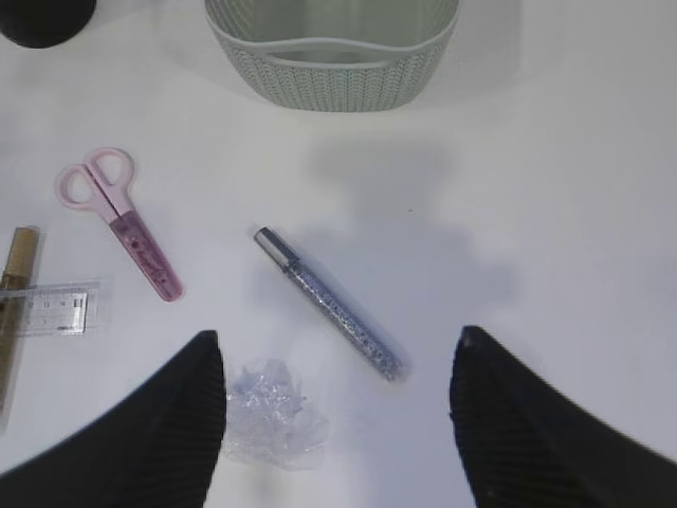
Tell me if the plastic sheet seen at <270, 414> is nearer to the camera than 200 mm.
No.
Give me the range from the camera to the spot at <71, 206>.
Depth: 360 mm.
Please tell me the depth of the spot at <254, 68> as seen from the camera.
I'd say 313 mm.
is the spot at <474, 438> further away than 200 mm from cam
No.
